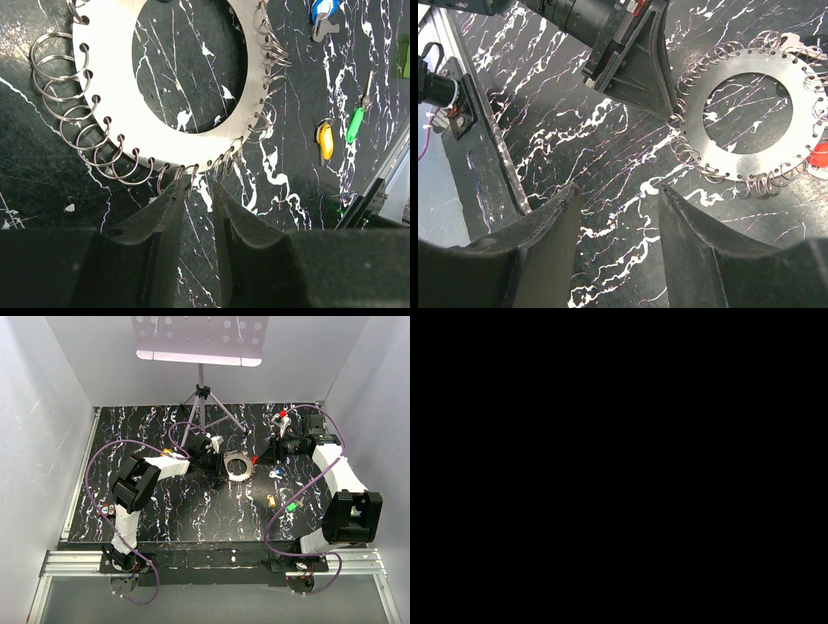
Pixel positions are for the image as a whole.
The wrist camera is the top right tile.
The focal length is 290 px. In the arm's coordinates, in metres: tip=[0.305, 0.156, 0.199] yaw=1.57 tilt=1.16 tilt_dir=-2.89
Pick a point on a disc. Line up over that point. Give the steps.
Disc: pixel (797, 152)
Going straight down, the gripper lands at: (707, 204)
Gap right in the image: about 0.089 m
Gap up in the image: about 0.046 m
Image right, in the arm's axes = (cos(yaw), sin(yaw)) = (cos(1.57), sin(1.57)) = (0.001, 1.000)
Image up, in the arm's axes = (-sin(yaw), cos(yaw)) = (-1.000, 0.001)
Move = gap right * image right + gap up * image up = 0.089 * (0.001, 1.000) + 0.046 * (-1.000, 0.001) = (-0.046, 0.089) m
Goal = tip + move = (0.305, 0.156) + (-0.046, 0.089) = (0.259, 0.245) m
Length of the move = sqrt((-0.046)^2 + 0.089^2) = 0.100 m
Lined up already (within 0.02 m)? 0.100 >= 0.02, so no
